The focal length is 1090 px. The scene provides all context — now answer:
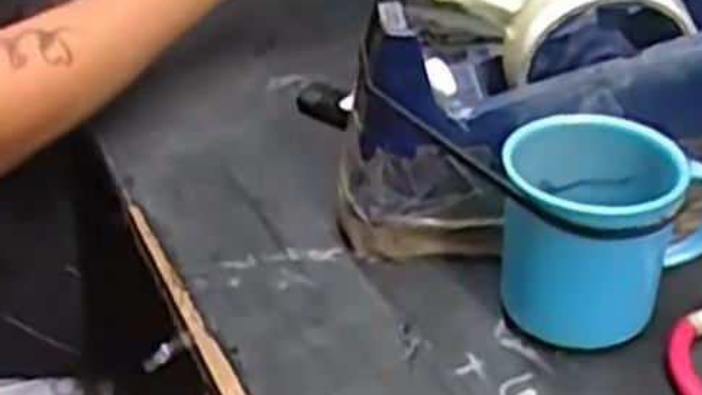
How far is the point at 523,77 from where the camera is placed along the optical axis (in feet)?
1.644

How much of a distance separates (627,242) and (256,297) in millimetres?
174

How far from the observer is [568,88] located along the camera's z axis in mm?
492

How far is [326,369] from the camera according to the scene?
485mm

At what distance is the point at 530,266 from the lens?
479mm

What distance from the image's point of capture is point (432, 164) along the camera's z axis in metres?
0.507

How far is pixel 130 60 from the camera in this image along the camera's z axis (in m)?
0.600

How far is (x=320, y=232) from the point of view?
1.810 ft

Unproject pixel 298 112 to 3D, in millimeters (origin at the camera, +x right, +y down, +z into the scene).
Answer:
(-30, -50, 632)

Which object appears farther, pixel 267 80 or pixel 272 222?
pixel 267 80

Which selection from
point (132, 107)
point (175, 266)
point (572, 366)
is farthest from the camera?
point (132, 107)

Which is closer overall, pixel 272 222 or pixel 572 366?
pixel 572 366

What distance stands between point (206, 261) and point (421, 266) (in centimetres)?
10.7

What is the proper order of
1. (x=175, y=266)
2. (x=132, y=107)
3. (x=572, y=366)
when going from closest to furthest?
(x=572, y=366) → (x=175, y=266) → (x=132, y=107)

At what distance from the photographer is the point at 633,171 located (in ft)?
1.635

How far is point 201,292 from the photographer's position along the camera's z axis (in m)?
0.518

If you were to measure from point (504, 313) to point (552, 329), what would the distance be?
0.024m

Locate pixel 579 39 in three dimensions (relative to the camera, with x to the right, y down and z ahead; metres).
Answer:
(0.106, -0.073, 0.507)

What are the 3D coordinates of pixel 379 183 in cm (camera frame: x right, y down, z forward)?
(1.4, -0.7, 51.7)

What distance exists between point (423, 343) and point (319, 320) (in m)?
0.053

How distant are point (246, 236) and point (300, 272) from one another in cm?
4.0

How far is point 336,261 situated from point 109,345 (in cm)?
24.4

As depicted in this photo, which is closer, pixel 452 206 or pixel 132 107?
pixel 452 206
